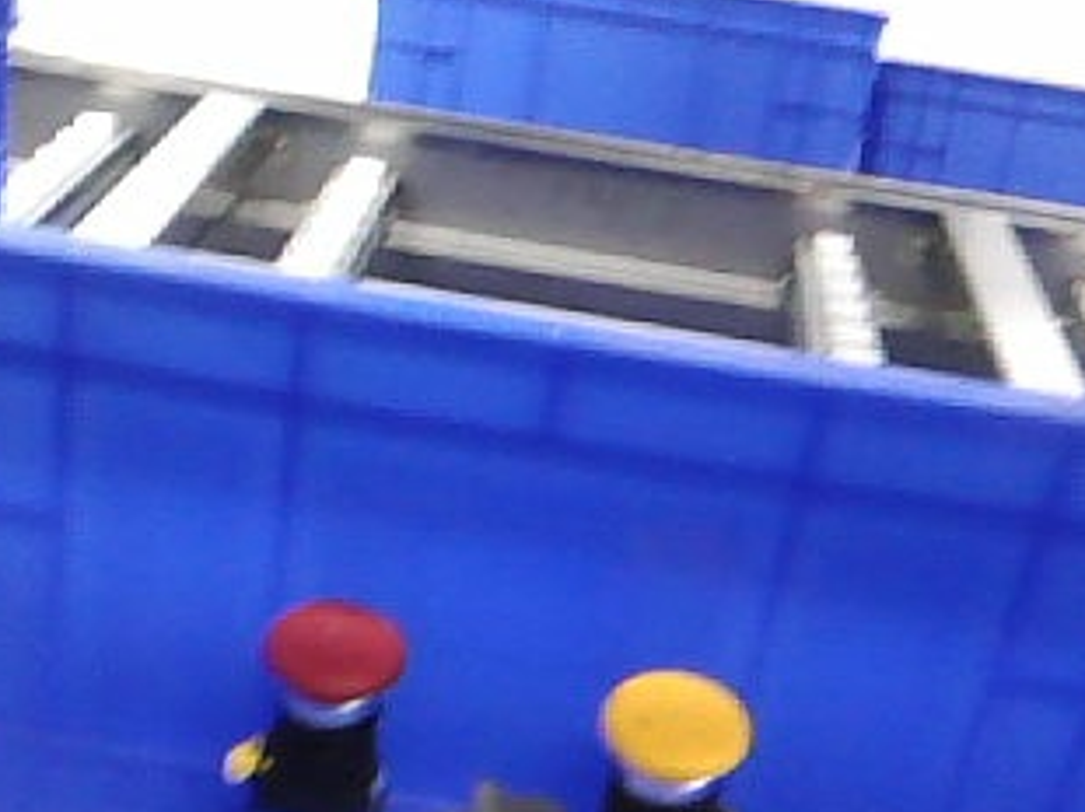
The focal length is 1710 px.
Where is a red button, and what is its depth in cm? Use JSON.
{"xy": [334, 649], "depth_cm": 43.6}
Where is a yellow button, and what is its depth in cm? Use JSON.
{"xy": [677, 726], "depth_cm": 42.4}
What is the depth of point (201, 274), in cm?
43.5
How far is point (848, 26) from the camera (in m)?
1.178
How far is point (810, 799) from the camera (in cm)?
47.7
